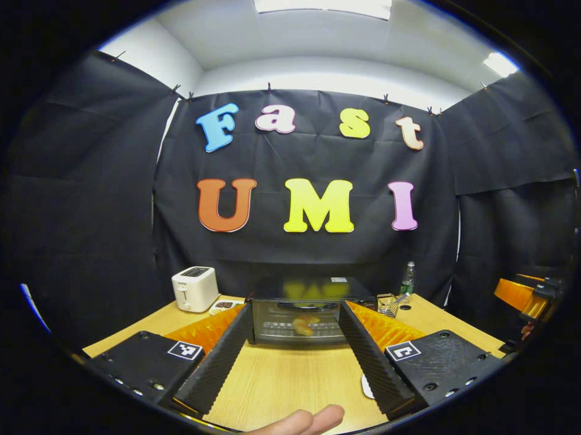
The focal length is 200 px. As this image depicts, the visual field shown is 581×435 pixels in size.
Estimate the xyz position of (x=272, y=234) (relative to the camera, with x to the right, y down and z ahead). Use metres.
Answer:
(-0.080, 0.087, 0.856)

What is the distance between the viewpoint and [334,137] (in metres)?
0.894

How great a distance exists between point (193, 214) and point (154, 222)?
0.786 ft

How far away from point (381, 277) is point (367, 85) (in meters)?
1.372

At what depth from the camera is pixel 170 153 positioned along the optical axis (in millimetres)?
842

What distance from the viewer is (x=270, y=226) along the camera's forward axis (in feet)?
2.823

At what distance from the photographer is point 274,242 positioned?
0.851 meters

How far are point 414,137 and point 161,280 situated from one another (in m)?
1.693

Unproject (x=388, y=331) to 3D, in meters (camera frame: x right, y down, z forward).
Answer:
(0.054, 0.072, 0.079)

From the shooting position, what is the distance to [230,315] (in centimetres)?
11.5

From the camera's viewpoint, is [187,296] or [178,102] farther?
[178,102]

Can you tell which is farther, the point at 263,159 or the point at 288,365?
the point at 263,159

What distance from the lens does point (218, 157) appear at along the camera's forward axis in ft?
2.955

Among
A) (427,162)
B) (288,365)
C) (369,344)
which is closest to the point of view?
(369,344)

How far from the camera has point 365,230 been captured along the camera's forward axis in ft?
2.778

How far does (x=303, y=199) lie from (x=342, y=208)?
0.188 m

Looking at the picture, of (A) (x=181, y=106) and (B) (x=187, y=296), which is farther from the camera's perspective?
(A) (x=181, y=106)

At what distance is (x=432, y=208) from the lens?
831 mm

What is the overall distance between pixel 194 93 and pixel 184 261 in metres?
1.287

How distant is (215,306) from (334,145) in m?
0.969

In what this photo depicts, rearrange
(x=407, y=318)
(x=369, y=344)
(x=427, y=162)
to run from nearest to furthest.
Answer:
(x=369, y=344) < (x=407, y=318) < (x=427, y=162)

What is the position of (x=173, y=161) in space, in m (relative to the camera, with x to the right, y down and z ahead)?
(-0.615, -0.336, 0.847)

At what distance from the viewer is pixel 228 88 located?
98.6 cm
